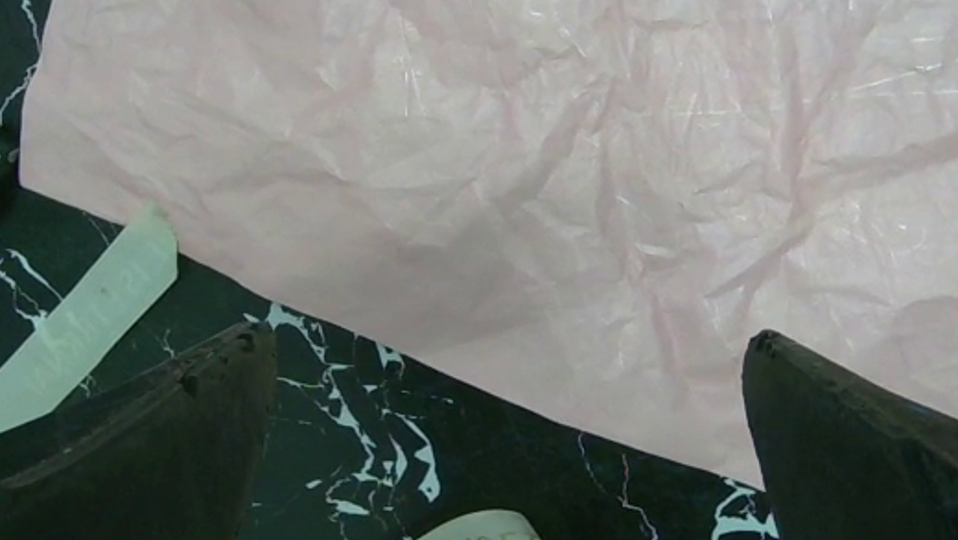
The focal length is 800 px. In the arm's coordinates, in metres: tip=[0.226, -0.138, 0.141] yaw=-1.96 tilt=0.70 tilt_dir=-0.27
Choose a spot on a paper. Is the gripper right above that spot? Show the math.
Paper: at (557, 74)
Spot straight below the gripper: (544, 238)
Error right in the picture ≈ 0.003 m
Error up in the picture ≈ 0.054 m
Picture right, in the arm's axes = (cos(yaw), sin(yaw)) = (cos(-1.96), sin(-1.96)) = (-0.379, -0.925)
Picture up, in the arm's axes = (-sin(yaw), cos(yaw)) = (0.925, -0.379)
Move = error right × picture right + error up × picture up = 0.003 × (-0.379, -0.925) + 0.054 × (0.925, -0.379) = (0.049, -0.023) m
Goal = tip + move = (0.226, -0.138) + (0.049, -0.023) = (0.275, -0.161) m
Distance to move = √(0.049² + (-0.023)²) = 0.054 m
Lined up (within 0.02 m)? 0.054 ≥ 0.02, so no
